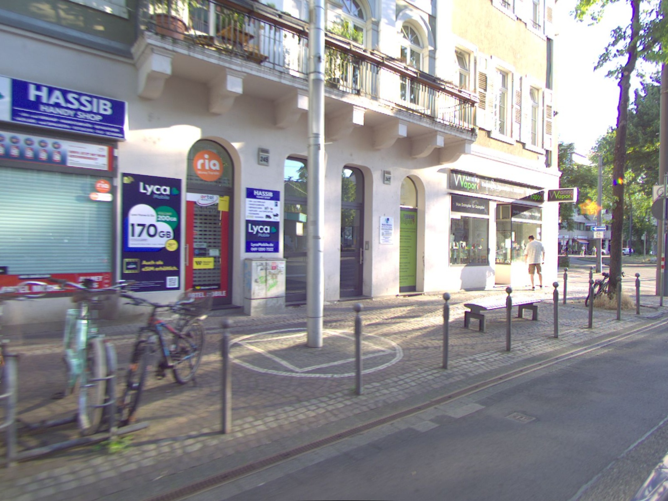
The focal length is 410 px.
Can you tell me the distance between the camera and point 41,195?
21.6ft

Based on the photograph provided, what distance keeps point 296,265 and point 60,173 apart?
5.56m

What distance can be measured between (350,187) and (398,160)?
164 centimetres

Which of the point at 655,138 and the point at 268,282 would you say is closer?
the point at 268,282

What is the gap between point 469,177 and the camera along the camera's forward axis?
43.2ft

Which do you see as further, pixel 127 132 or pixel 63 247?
pixel 127 132

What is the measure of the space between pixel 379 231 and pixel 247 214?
3722mm

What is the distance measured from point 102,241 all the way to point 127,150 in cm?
154

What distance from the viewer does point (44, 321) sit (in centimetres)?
657

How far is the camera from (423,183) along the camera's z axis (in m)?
12.0

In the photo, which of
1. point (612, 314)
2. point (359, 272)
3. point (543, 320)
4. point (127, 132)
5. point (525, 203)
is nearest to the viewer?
point (127, 132)

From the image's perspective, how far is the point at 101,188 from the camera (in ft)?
22.8

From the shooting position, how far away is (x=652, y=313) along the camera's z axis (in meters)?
9.31

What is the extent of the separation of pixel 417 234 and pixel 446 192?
64.2 inches

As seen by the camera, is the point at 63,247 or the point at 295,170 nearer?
the point at 63,247

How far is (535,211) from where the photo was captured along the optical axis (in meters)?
15.8

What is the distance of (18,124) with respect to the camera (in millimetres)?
6328

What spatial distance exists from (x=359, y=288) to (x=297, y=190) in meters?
2.95

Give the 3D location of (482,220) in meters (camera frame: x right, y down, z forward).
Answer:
(5.18, -1.00, 14.28)

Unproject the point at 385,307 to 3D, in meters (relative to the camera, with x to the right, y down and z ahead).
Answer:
(1.19, 1.26, 9.53)

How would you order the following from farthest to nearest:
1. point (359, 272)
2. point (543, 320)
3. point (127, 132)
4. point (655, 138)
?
point (655, 138) > point (359, 272) > point (543, 320) > point (127, 132)

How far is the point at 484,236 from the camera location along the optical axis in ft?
46.5

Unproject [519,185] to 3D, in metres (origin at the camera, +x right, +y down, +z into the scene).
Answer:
(6.77, -2.26, 14.82)
